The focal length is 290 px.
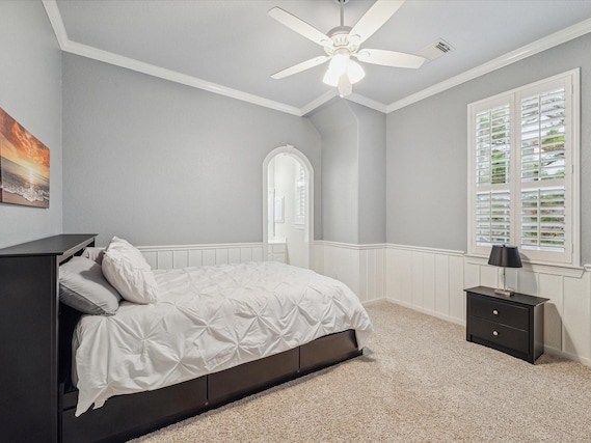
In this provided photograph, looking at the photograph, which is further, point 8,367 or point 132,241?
point 132,241

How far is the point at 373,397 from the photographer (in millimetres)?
1977

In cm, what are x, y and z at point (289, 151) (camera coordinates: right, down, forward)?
(-9, -106, 439)

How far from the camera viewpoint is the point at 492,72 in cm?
309

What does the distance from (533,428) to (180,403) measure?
2.11m

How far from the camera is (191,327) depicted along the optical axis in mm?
1803

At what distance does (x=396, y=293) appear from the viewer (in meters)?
4.18

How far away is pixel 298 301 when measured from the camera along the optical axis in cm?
224

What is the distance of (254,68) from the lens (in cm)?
326

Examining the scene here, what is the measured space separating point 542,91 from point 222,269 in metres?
3.58

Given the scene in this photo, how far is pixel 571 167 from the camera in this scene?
2492 mm

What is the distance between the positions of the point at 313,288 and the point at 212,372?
96 centimetres

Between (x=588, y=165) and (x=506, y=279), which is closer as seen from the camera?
(x=588, y=165)

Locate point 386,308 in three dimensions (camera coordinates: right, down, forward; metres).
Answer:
(1.27, 1.22, 3.97)

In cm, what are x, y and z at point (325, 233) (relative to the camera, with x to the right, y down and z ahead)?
(49, 21, 467)

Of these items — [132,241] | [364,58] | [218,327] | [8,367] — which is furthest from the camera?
[132,241]

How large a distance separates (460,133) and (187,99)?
333 centimetres

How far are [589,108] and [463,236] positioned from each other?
1573mm

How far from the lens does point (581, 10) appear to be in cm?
228

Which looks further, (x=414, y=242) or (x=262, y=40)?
(x=414, y=242)

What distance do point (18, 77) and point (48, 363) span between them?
175cm

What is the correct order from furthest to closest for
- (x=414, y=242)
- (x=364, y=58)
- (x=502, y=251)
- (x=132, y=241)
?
(x=414, y=242) > (x=132, y=241) > (x=502, y=251) > (x=364, y=58)

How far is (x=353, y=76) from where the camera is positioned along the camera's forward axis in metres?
2.32
